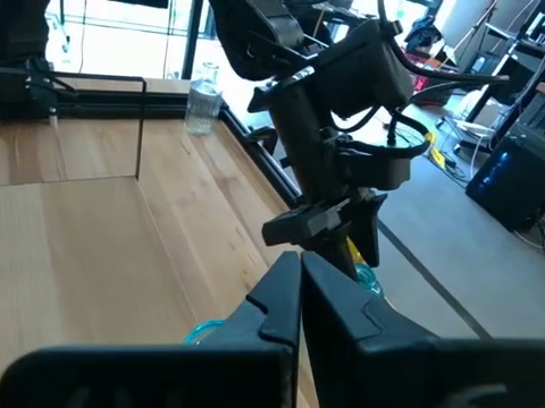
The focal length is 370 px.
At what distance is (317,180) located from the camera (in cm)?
35.7

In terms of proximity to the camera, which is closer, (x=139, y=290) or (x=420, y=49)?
(x=139, y=290)

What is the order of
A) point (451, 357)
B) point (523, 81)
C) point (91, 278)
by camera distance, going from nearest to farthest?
point (451, 357) < point (91, 278) < point (523, 81)

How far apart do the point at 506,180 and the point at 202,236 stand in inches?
108.94

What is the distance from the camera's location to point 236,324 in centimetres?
6.4

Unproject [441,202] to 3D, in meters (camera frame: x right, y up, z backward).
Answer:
(1.195, 0.012, -2.631)

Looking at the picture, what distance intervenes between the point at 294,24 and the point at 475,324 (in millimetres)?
1849

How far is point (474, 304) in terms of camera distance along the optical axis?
6.176ft

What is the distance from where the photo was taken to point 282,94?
34.0 centimetres

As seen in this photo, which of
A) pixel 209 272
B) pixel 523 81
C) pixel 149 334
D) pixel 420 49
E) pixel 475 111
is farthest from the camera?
pixel 420 49

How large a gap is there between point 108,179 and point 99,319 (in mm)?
203

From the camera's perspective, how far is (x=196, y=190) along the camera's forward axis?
572mm

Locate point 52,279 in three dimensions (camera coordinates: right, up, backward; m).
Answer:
(-0.205, -0.070, -0.338)

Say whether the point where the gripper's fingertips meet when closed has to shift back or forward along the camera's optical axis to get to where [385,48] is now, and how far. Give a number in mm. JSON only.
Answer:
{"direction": "forward", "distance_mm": 198}

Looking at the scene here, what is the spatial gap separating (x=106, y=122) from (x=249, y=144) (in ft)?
0.847

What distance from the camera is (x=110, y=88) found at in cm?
70.1

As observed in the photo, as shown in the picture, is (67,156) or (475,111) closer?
(67,156)

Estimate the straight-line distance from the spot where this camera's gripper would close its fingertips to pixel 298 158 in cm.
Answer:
25.5

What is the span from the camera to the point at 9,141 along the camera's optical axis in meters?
0.535

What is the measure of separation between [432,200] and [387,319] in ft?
9.151

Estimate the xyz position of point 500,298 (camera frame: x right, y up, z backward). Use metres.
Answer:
(1.214, -0.507, -1.975)

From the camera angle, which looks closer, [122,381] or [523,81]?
[122,381]

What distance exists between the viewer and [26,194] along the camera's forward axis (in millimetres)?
406

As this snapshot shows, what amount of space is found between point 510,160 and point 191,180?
2722 millimetres

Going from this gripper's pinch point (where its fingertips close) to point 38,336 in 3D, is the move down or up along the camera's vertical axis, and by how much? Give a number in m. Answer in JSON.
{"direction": "down", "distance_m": 0.089}

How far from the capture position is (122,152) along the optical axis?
592 millimetres

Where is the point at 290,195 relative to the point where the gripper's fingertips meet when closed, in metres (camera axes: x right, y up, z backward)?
(0.020, 0.033, -0.499)
